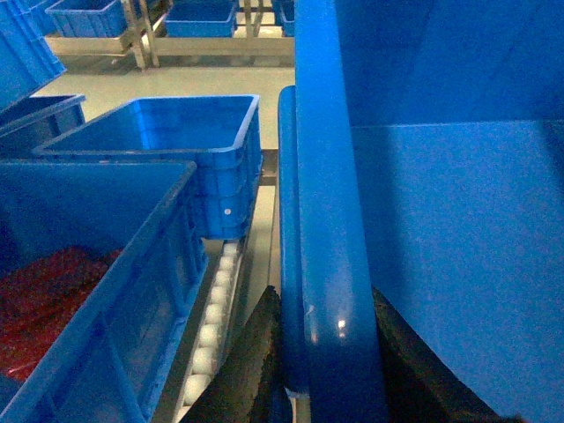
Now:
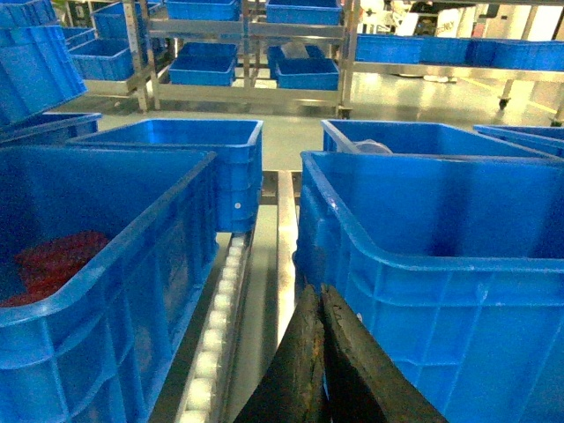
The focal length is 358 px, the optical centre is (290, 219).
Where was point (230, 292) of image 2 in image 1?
[218, 320]
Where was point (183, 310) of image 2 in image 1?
[164, 355]
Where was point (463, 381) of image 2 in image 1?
out of view
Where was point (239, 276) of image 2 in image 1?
[229, 296]
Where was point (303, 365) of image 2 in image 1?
on the gripper
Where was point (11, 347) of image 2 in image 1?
out of view
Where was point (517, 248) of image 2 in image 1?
hidden
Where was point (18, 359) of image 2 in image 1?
out of view
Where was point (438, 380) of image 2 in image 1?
out of view
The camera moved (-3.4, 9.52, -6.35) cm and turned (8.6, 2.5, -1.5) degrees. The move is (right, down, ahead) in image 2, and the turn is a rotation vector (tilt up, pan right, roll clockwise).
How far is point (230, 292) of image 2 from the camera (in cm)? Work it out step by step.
In image 1: (218, 320)
Lens distortion: small
With the camera's turn undone = (218, 320) rotated by (-8.6, -2.5, 1.5) degrees = (193, 380)
Shift in y = 380 - 292 = 88 px
Pixels from centre = 380 - 219 = 161 px
Depth = (focal length * move down - pixels from centre * move ahead) / shift = (358 * 9.52 - 161 * (-6.35)) / 88 = (3408.16 - (-1022.35)) / 88 = 4430.51 / 88 = 50.3 cm
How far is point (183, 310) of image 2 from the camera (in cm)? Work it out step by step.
In image 1: (164, 355)
Lens distortion: small
With the camera's turn undone = (164, 355) rotated by (-8.6, -2.5, 1.5) degrees = (132, 420)
Shift in y = 420 - 310 = 110 px
Pixels from centre = 420 - 219 = 201 px
Depth = (focal length * move down - pixels from centre * move ahead) / shift = (358 * 9.52 - 201 * (-6.35)) / 110 = (3408.16 - (-1276.35)) / 110 = 4684.51 / 110 = 42.6 cm
